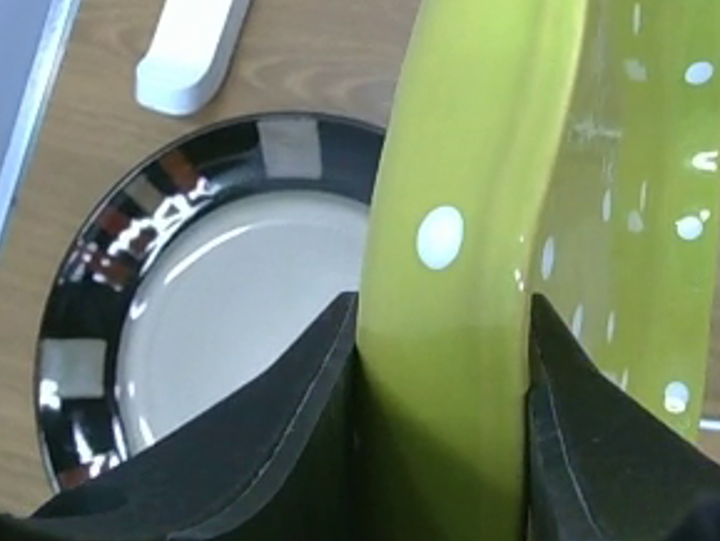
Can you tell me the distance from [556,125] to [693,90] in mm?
146

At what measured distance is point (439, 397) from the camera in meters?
0.11

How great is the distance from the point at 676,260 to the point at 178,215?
0.25m

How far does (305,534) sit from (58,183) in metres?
0.41

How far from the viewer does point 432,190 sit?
11.1 centimetres

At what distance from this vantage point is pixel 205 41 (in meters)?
0.43

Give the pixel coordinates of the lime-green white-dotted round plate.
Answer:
(554,210)

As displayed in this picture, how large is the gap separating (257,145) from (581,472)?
0.35 meters

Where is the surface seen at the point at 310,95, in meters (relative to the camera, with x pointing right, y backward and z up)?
(-0.022, -0.441, 0.079)

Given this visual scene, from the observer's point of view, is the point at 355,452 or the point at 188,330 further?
the point at 188,330

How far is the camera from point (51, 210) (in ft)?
1.57

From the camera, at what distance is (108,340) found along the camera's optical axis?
0.45 metres

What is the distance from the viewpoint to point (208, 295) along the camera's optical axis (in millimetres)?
440

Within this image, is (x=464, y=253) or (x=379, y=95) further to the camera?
(x=379, y=95)

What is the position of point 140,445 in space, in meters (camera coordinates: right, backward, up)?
(-0.094, -0.445, -0.075)

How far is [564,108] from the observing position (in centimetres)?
11.0

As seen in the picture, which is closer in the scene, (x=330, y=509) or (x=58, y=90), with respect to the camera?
(x=330, y=509)

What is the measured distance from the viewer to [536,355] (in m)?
0.11
